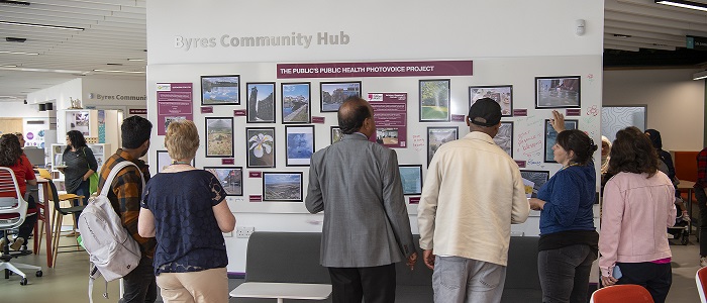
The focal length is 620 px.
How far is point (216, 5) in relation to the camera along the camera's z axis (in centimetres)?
493

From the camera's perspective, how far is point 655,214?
3.45 m

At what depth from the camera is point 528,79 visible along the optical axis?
4652 mm

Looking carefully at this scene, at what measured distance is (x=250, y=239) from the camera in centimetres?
488

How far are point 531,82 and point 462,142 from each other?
176cm

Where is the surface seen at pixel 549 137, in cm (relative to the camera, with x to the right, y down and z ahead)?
(150, -10, 470)

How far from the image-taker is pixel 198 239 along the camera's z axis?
3.10 metres

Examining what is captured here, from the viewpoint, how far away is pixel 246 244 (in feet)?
16.7

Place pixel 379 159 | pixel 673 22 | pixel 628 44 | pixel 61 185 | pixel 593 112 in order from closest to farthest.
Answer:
pixel 379 159, pixel 593 112, pixel 673 22, pixel 628 44, pixel 61 185

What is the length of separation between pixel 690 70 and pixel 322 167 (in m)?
12.8

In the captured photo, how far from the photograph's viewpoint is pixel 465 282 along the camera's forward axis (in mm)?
3129

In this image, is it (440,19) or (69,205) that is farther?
(69,205)

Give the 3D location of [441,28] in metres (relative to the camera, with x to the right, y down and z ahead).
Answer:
(0.68, -0.94, 4.72)

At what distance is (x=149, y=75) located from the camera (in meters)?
5.01

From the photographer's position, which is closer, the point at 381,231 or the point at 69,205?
the point at 381,231

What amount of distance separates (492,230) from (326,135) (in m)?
2.09

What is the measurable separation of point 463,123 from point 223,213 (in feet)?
7.42

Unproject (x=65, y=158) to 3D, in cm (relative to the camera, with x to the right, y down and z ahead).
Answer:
(-449, 10, 959)

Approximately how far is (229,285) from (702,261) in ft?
19.3

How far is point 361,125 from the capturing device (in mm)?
3393

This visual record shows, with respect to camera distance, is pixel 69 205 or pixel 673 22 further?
pixel 69 205

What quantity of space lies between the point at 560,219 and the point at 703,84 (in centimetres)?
1197

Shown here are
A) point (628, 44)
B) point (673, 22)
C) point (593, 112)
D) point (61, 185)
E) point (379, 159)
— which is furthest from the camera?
point (61, 185)
